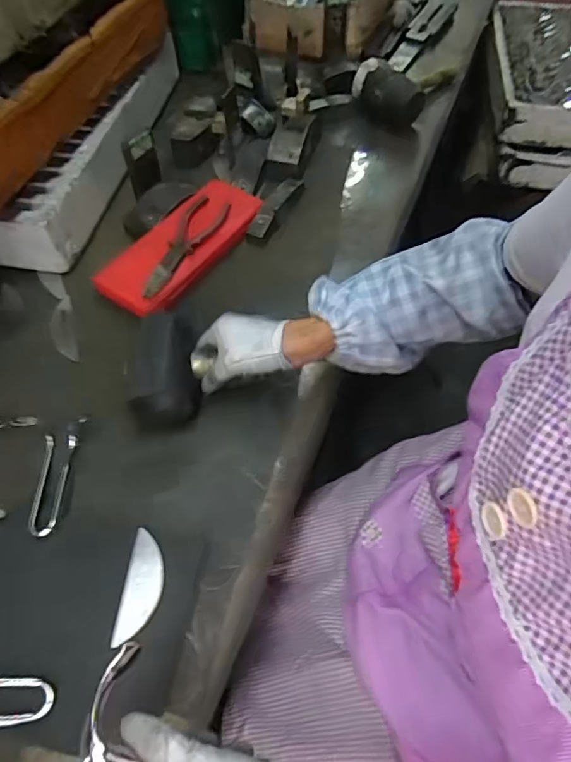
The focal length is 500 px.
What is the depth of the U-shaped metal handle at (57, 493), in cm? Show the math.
Endpoints: (68, 433), (46, 537)
Real size ≈ 10.8 cm
Apparent size = √((68 − 46)² + (537 − 433)²) = 106 px
Distance = focal length × real size ÷ apparent size = 500 × 10.8 ÷ 106 = 50.9 cm
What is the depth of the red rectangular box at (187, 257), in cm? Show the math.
Endpoints: (117, 305), (253, 194)
Real size ≈ 23.9 cm
Apparent size = √((253 − 117)² + (305 − 194)²) = 176 px
Distance = focal length × real size ÷ apparent size = 500 × 23.9 ÷ 176 = 67.9 cm
